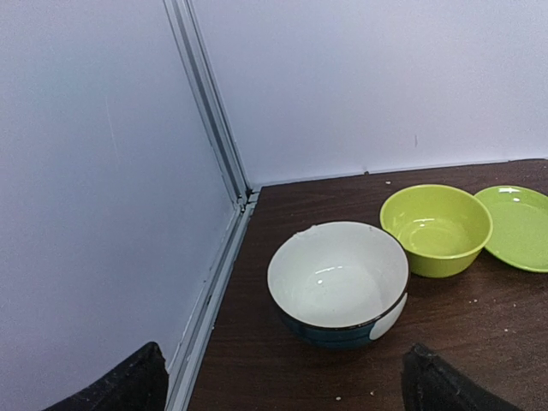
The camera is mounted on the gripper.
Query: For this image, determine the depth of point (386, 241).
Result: The camera sees point (386, 241) at a depth of 0.229 m.
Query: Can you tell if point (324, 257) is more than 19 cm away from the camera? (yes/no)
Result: Yes.
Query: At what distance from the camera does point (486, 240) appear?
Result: From the viewpoint of this photo, point (486, 240) is 0.208 m away.
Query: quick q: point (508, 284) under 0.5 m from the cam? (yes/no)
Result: Yes.
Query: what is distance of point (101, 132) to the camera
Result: In this image, the depth of point (101, 132) is roughly 0.224 m.
